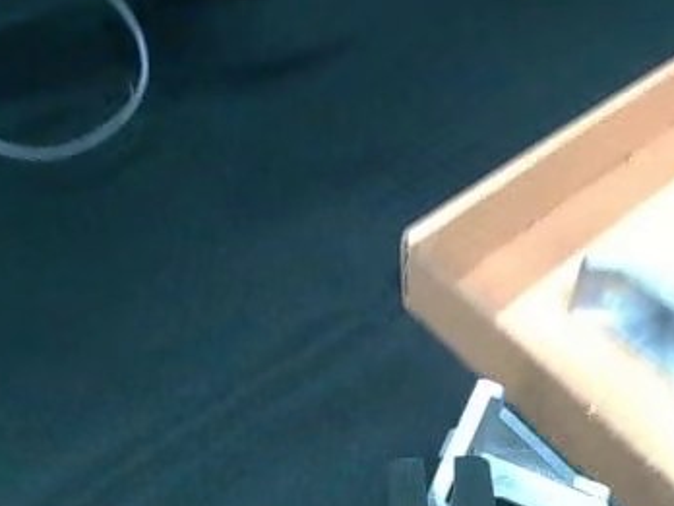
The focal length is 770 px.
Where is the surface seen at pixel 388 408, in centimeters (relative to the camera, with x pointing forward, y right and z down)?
(26.7, 1.8, 5.4)

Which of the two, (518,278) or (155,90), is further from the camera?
(155,90)

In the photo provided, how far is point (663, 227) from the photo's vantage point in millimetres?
310

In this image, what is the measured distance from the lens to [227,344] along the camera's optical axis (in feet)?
0.94

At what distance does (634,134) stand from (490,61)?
0.09 meters

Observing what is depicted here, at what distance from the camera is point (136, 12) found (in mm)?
425

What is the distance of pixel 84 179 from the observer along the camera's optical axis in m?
0.34

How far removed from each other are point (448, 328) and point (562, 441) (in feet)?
0.18

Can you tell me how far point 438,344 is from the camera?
28.3 centimetres

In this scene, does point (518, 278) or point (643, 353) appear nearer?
point (643, 353)

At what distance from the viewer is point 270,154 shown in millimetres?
350

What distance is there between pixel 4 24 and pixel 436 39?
236 mm

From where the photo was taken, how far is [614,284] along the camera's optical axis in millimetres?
265

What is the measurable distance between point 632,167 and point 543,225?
0.06 metres

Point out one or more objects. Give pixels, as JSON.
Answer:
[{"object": "silver angle iron", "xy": [529, 462]}]

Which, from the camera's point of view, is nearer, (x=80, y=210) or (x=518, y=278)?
(x=518, y=278)

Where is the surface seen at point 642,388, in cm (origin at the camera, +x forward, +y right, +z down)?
(26.5, 10.8, 4.8)

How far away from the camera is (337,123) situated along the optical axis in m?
0.36
